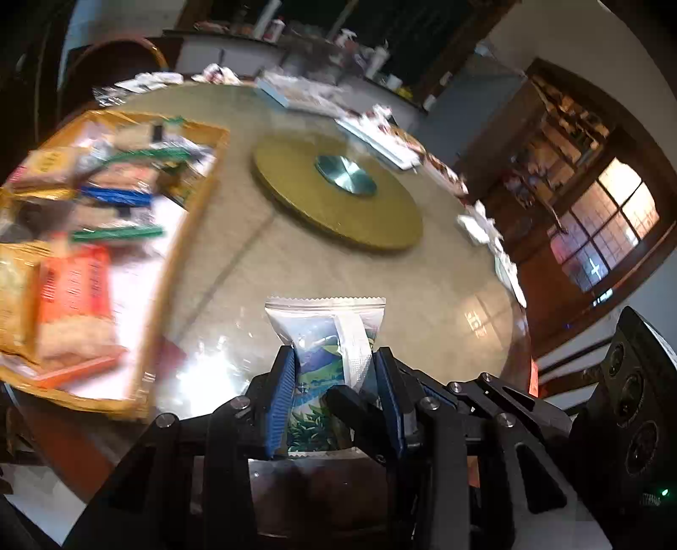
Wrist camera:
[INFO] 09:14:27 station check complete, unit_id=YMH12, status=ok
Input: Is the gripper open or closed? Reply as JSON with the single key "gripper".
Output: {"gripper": "closed"}
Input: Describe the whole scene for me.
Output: A robot gripper is holding a small packet over a large round table with a turntable on it. A tray of colourful packaged snacks sits on the left, and papers and other clutter lie around the far side. Behind the table are a counter with bottles and a wooden door with glass panes.
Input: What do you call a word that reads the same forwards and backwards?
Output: A palindrome
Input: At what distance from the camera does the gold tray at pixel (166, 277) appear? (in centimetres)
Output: 13.3
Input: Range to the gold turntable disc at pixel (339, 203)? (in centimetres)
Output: 36.4
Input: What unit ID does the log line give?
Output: YMH12
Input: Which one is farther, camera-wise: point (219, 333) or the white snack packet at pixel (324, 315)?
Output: point (219, 333)
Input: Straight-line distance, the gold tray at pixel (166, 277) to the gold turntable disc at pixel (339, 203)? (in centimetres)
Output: 27.8
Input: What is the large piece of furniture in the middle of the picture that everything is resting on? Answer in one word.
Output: Table
